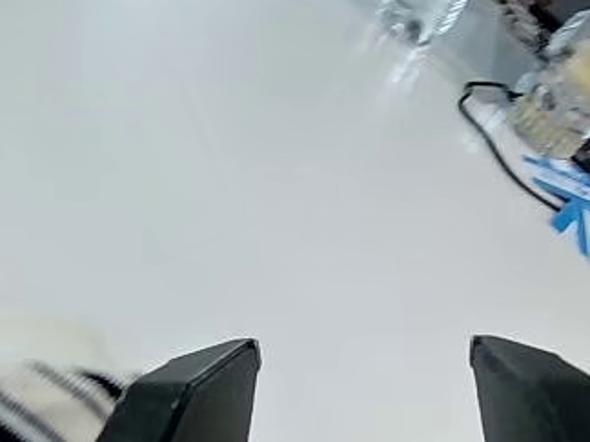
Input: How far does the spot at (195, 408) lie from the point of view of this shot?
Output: Relative to the camera, the spot at (195, 408) sits at a depth of 7.3 cm.
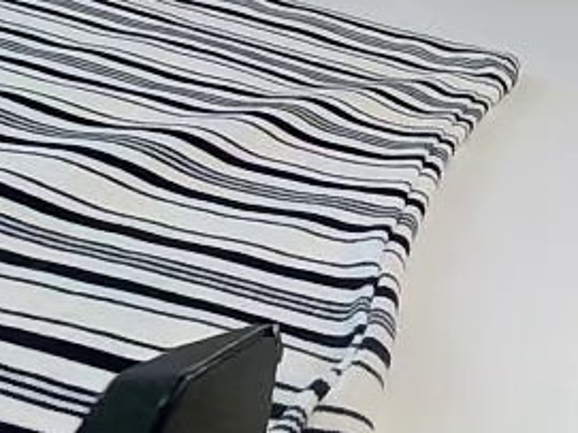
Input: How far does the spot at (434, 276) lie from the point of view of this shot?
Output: Relative to the camera, the spot at (434, 276) sits at a depth of 16.8 cm.
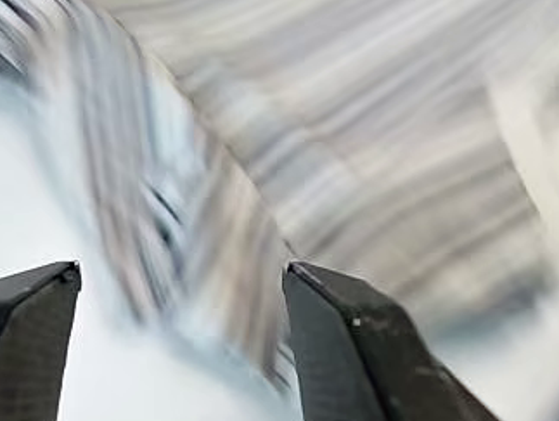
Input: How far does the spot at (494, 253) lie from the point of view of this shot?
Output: Relative to the camera, the spot at (494, 253) sits at a depth of 22.6 cm.
